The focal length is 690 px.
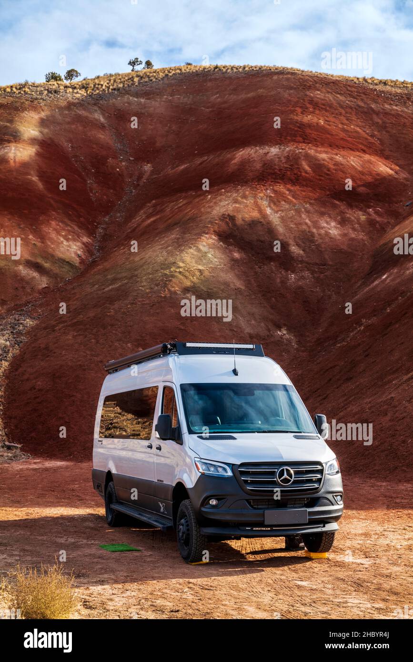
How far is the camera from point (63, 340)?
37.2m

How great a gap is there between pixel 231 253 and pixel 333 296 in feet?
23.6

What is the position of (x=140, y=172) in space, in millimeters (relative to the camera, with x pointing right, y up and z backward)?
(-6056, 14487, -63188)

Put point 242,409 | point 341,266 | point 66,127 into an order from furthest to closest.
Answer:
point 66,127 → point 341,266 → point 242,409

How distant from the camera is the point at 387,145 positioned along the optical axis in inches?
2331

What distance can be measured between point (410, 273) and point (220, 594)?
105 ft

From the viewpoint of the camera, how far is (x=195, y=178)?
55.5 metres

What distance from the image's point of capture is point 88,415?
3212cm

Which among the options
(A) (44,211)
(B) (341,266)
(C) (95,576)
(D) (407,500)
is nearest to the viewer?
(C) (95,576)

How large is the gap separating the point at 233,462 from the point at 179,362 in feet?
7.76

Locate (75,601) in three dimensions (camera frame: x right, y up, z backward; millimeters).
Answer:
(-1339, -2753, -7035)

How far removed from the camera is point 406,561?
10125 millimetres

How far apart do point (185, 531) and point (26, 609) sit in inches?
155

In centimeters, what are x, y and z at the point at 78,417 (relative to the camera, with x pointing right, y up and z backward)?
(-589, -401, -3188)

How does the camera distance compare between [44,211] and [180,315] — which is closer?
[180,315]

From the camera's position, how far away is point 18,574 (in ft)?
23.0

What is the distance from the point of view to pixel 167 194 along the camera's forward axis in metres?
55.8

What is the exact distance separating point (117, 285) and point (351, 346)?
1532 cm

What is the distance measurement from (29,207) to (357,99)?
33.6m

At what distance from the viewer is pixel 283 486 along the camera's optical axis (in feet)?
31.3

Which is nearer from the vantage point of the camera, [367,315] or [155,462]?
[155,462]

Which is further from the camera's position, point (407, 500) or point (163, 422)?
point (407, 500)

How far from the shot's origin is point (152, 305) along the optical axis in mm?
39312
